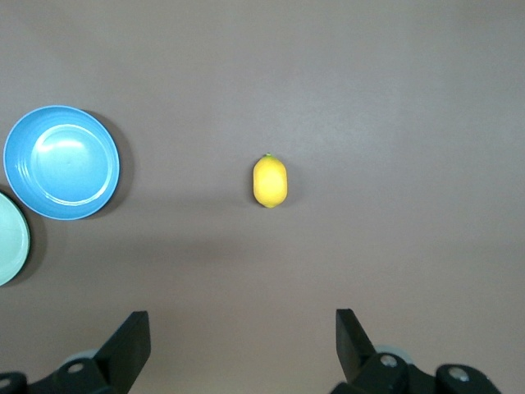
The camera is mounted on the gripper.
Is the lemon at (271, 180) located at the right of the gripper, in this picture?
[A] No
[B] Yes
B
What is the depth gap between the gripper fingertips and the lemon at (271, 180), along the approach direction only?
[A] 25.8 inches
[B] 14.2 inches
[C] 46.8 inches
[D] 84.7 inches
B
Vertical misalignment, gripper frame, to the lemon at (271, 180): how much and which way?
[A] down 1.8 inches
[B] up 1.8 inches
B
